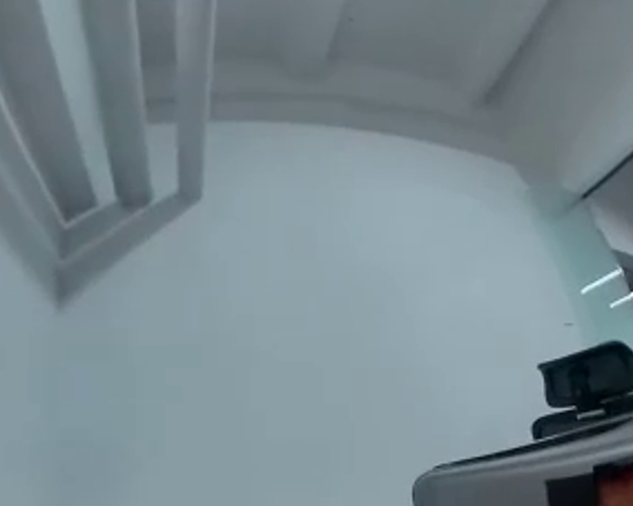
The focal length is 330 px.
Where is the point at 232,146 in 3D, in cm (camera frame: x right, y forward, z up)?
(-35.8, 158.2, 50.6)

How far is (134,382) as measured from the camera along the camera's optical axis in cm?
83.7

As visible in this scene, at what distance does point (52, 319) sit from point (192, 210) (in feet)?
2.195

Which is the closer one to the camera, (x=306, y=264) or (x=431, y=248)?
(x=306, y=264)

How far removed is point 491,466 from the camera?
0.100 metres

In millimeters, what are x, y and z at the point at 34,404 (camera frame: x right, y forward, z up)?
(-697, 579, -344)

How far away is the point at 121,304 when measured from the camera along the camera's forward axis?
96.6 cm

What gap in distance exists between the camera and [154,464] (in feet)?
2.365

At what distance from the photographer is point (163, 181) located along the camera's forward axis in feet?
4.357

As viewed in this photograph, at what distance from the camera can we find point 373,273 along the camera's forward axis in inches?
54.75

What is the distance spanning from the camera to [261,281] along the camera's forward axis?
1191 mm

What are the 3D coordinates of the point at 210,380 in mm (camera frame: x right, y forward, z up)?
(-308, 927, -376)

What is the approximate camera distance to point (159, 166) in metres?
1.373

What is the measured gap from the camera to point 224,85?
195.8cm

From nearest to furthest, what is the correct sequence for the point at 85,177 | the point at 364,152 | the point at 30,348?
1. the point at 30,348
2. the point at 85,177
3. the point at 364,152

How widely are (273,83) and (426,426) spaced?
200.8cm

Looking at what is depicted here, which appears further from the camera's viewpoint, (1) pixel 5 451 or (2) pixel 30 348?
(2) pixel 30 348

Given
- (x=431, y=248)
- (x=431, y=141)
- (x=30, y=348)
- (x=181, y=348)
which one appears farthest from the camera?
(x=431, y=141)

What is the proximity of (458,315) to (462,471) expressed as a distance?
4.748ft

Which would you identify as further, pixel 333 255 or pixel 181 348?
pixel 333 255

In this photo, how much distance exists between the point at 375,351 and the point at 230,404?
0.553 m

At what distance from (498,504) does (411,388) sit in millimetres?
1175

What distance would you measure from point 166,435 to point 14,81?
43.73 inches
